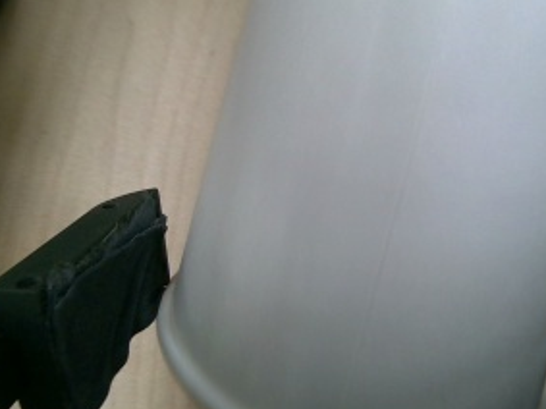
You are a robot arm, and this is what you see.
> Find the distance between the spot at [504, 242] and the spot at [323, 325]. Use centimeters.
Approximately 2.7 centimetres
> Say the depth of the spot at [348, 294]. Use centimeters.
Approximately 5.4 centimetres
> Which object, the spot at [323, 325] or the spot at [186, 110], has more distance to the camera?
The spot at [186, 110]
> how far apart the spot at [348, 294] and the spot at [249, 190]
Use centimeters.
Approximately 2.0 centimetres
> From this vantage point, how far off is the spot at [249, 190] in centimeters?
Approximately 6.1 centimetres
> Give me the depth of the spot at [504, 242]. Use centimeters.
Approximately 5.3 centimetres
